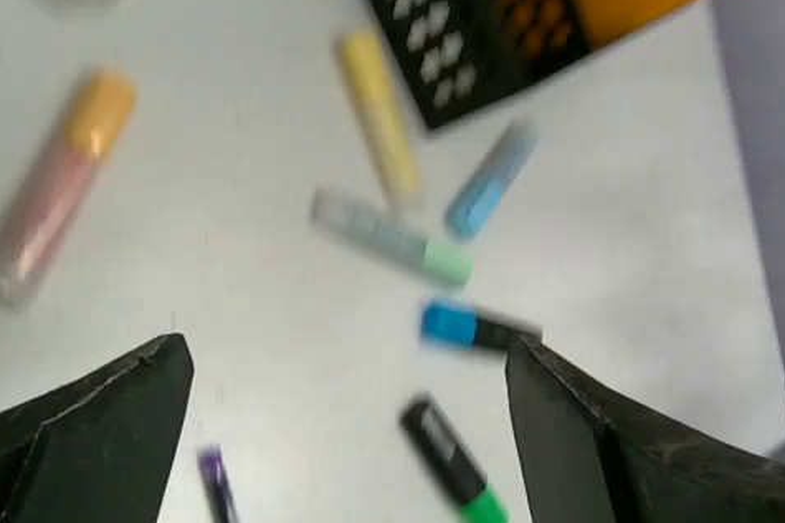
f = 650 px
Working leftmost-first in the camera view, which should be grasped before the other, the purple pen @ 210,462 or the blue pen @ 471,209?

The purple pen.

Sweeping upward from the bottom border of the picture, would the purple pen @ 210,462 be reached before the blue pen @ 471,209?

Yes.

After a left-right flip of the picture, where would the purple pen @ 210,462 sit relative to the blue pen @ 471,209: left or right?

Right.

